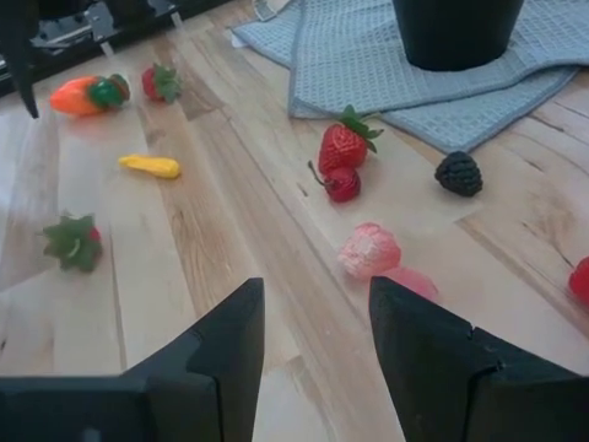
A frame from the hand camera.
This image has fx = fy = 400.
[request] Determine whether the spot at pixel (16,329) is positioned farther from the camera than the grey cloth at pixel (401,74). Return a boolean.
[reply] false
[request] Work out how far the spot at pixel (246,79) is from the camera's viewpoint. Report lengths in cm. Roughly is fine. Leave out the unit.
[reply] 41
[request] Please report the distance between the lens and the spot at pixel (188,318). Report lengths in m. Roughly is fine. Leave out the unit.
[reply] 0.22
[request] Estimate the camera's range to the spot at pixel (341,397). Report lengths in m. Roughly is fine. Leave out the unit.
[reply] 0.18
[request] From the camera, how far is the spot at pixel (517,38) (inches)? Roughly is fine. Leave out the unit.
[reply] 13
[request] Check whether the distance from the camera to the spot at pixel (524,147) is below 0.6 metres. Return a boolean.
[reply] true
